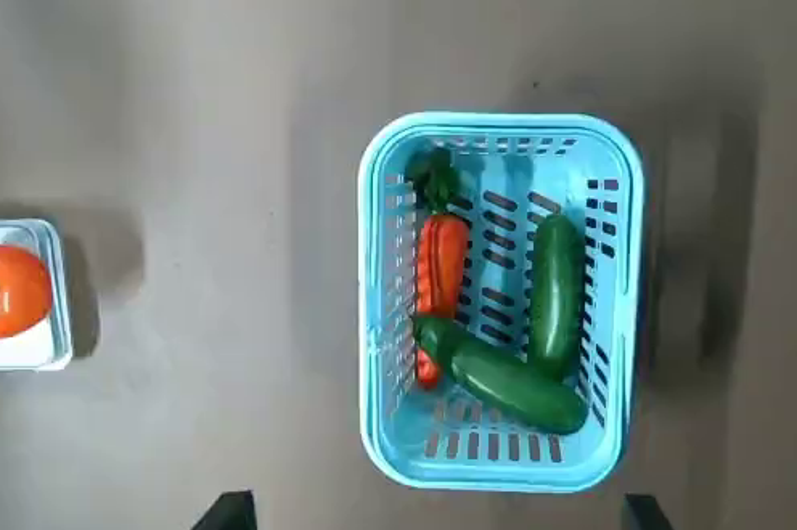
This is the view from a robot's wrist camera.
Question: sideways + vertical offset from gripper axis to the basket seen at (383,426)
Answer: Go 65 mm to the left and 92 mm down.

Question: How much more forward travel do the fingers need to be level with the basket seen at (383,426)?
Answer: 309 mm in the pointing direction.

